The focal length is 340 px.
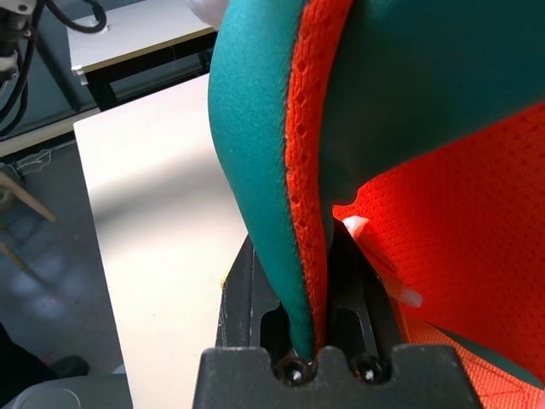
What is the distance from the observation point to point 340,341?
7.9 cm

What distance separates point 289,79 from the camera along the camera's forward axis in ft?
0.200

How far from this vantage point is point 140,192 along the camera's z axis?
1.403 feet

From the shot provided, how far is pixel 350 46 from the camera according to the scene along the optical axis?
63 mm

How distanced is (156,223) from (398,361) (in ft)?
1.126

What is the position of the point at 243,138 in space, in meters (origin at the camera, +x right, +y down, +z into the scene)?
(-0.005, -0.014, 0.069)

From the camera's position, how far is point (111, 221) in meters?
0.391

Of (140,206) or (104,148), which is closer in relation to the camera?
(140,206)

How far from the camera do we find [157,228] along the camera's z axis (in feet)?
1.197

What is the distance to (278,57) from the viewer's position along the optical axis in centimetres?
6.0

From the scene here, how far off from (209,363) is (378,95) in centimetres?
6.5

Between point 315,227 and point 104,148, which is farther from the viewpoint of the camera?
point 104,148

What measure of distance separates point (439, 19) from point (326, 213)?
46mm

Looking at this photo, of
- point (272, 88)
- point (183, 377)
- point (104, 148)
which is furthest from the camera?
point (104, 148)

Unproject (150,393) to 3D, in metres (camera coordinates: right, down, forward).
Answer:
(-0.079, 0.127, 0.224)

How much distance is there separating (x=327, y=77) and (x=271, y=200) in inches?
1.04

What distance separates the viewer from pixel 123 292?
302 millimetres

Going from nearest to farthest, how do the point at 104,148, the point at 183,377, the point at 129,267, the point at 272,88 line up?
the point at 272,88 < the point at 183,377 < the point at 129,267 < the point at 104,148

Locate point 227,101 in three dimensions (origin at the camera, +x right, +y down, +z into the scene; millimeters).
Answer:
(-8, -21, 69)

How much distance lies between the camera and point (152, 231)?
1.189 feet

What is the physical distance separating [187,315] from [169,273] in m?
0.055

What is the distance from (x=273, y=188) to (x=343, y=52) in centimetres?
2.9
